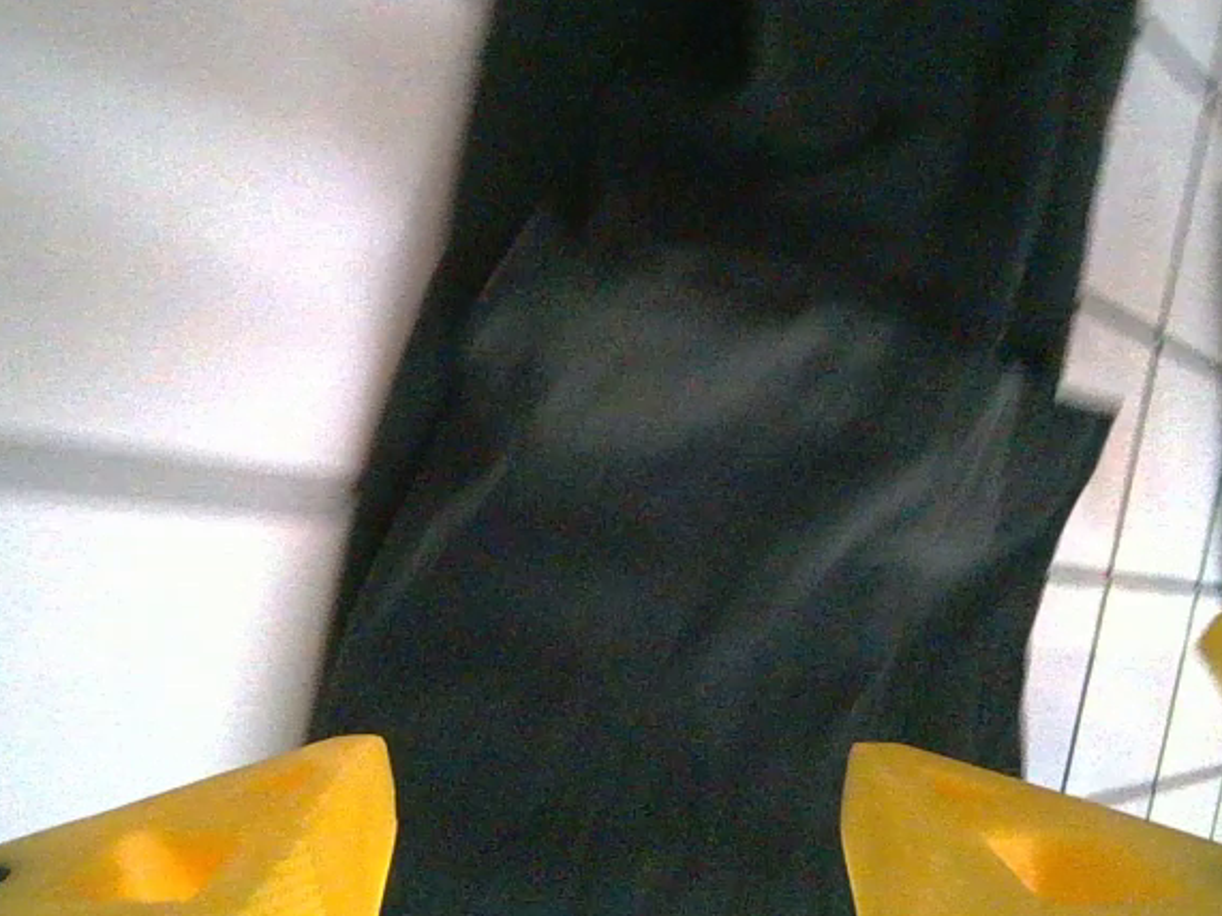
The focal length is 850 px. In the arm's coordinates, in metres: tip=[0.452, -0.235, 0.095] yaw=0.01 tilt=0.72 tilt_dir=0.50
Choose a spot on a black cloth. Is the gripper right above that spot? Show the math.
Black cloth: at (726, 478)
Going straight down, the gripper lands at: (358, 614)
Gap right in the picture ≈ 0.090 m
Gap up in the picture ≈ 0.017 m
Picture right, in the arm's axes = (cos(yaw), sin(yaw)) = (cos(0.01), sin(0.01)) = (1.000, 0.010)
Picture up, in the arm's axes = (-sin(yaw), cos(yaw)) = (-0.010, 1.000)
Move = gap right × picture right + gap up × picture up = 0.090 × (1.000, 0.010) + 0.017 × (-0.010, 1.000) = (0.090, 0.018) m
Goal = tip + move = (0.452, -0.235) + (0.090, 0.018) = (0.542, -0.217) m
Length of the move = √(0.090² + 0.018²) = 0.092 m
Lined up (within 0.02 m)? 0.092 ≥ 0.02, so no
